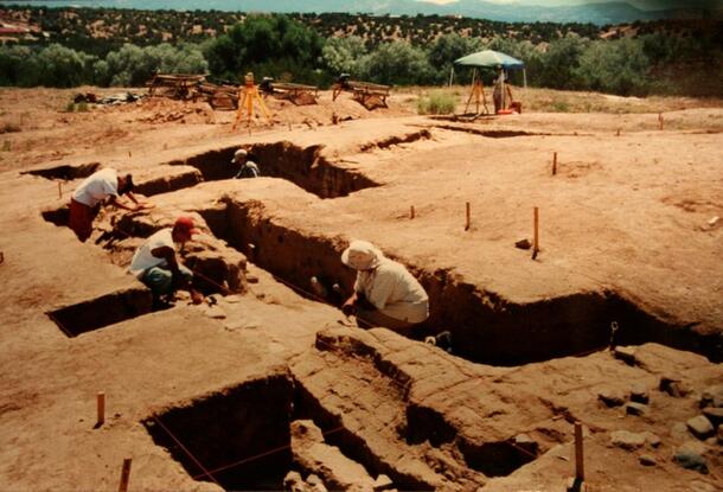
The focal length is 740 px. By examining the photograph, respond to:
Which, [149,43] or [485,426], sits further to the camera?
[149,43]

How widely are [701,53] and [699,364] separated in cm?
2366

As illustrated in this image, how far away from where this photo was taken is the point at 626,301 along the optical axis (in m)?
7.50

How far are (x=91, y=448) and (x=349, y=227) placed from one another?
6.23 m

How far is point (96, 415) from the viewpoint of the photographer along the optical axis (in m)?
5.11

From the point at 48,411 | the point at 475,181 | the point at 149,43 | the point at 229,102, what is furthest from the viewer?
the point at 149,43

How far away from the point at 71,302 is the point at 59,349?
1.05 m

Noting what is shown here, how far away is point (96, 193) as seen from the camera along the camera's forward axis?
36.0 feet

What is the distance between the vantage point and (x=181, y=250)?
9.98 meters

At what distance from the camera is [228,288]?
9.99m

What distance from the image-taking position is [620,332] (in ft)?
24.8

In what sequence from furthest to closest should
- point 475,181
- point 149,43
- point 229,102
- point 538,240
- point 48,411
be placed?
point 149,43 > point 229,102 > point 475,181 > point 538,240 > point 48,411

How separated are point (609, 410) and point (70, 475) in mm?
3683

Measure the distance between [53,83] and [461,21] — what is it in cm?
4478

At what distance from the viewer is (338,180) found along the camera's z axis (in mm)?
14766

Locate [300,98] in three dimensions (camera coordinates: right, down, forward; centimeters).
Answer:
(-203, -488, 2472)

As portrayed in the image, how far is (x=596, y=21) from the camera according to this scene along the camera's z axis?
260 cm

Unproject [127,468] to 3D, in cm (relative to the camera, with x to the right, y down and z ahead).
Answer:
(-133, 127, 422)

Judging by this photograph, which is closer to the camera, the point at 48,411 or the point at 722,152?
the point at 48,411

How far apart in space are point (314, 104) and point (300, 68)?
1090cm

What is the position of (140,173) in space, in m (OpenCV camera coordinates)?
(-4.20, -1.38, 14.15)

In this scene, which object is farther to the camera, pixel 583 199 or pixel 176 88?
pixel 176 88

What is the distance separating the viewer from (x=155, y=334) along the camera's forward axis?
636cm
